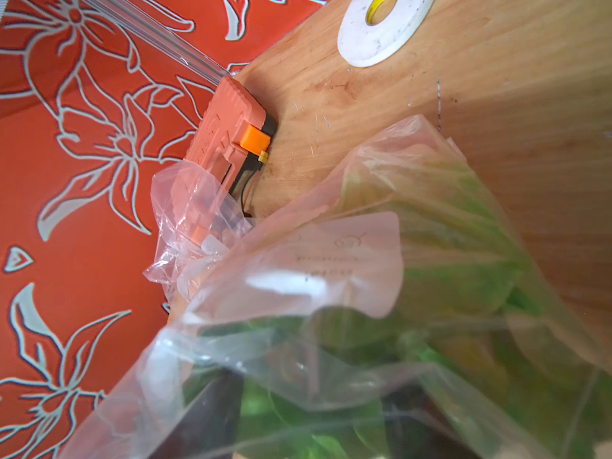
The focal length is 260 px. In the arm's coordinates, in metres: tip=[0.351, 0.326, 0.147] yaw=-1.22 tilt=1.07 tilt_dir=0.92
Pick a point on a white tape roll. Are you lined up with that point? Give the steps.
White tape roll: at (366, 43)
Going straight down, the gripper lands at: (446, 353)
Gap right in the picture ~ -0.028 m
Gap up in the picture ~ 0.300 m
Picture right, in the arm's axes = (cos(yaw), sin(yaw)) = (cos(-1.22), sin(-1.22)) = (0.344, -0.939)
Picture up, in the arm's axes = (-sin(yaw), cos(yaw)) = (0.939, 0.344)
Move = gap right * picture right + gap up * picture up = -0.028 * (0.344, -0.939) + 0.300 * (0.939, 0.344) = (0.272, 0.129) m
Target = tip + move = (0.351, 0.326) + (0.272, 0.129) = (0.623, 0.455) m
Distance to move = sqrt(0.272**2 + 0.129**2) = 0.301 m
Lined up (within 0.02 m)? 0.301 >= 0.02, so no
